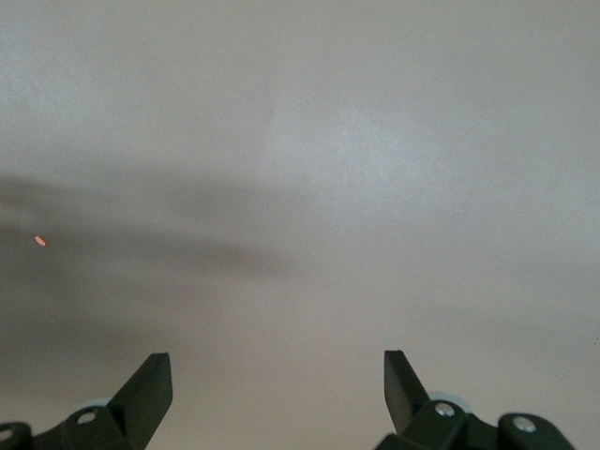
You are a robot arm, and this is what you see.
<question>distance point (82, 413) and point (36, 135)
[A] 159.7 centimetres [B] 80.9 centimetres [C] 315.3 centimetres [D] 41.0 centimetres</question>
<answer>[D]</answer>
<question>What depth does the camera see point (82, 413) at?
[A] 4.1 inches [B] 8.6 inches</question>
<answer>[A]</answer>
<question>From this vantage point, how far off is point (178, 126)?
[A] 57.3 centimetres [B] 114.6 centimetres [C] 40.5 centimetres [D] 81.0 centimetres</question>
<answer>[C]</answer>
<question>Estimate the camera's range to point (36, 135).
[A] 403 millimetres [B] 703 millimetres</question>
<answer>[A]</answer>
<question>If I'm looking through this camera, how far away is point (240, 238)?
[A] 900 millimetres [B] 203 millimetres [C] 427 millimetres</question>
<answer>[C]</answer>
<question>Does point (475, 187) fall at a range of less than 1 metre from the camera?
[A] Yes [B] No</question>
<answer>[A]</answer>
